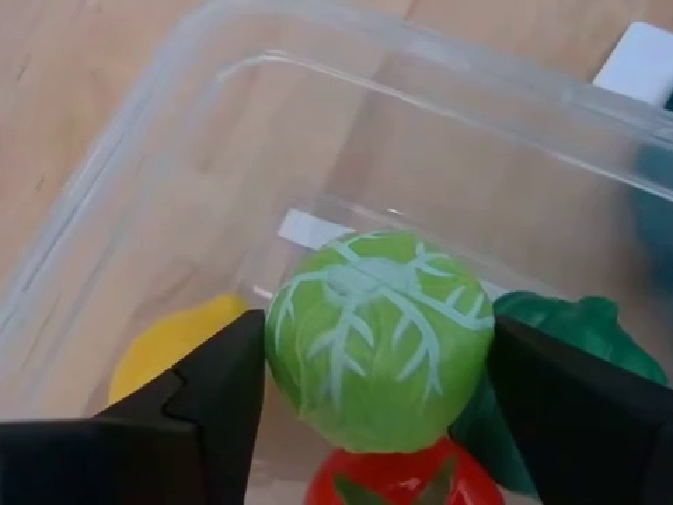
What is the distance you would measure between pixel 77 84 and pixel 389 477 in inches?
7.73

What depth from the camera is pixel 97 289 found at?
169mm

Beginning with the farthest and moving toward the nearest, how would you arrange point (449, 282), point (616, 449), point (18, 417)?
point (18, 417) → point (449, 282) → point (616, 449)

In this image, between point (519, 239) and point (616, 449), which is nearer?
point (616, 449)

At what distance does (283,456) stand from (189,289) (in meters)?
0.067

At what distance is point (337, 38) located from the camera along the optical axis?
194 millimetres

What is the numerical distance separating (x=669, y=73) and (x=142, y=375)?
22.0 centimetres

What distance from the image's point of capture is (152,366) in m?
0.120

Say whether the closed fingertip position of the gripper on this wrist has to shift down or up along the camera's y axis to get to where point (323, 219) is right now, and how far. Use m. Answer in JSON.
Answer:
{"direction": "up", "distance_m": 0.031}

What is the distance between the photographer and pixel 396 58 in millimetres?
190

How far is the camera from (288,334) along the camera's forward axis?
94mm

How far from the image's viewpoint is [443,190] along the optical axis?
0.569 ft

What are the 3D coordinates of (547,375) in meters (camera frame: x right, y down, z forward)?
(0.039, 0.023, 0.084)

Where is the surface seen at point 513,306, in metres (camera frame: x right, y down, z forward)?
(0.048, 0.015, 0.123)

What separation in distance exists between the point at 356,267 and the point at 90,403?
0.119m

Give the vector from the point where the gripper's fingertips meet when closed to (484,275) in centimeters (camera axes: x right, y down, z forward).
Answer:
(4.4, -1.1, 5.5)

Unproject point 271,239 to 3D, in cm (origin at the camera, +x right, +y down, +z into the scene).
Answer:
(-2.4, -0.5, 17.1)

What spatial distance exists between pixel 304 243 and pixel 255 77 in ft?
0.249

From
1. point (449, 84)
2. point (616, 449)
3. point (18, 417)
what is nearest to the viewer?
point (616, 449)

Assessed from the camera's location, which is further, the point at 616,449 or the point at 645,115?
the point at 645,115

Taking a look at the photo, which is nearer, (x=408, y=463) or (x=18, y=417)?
(x=408, y=463)

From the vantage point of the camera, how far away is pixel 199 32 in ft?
0.650

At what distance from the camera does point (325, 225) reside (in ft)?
0.561

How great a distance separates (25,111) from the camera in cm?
19.1

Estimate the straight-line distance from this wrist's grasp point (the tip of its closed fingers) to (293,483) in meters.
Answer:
0.073

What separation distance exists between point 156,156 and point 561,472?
17.0 cm

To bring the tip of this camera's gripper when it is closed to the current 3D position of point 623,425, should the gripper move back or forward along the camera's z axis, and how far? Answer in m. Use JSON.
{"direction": "back", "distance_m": 0.043}
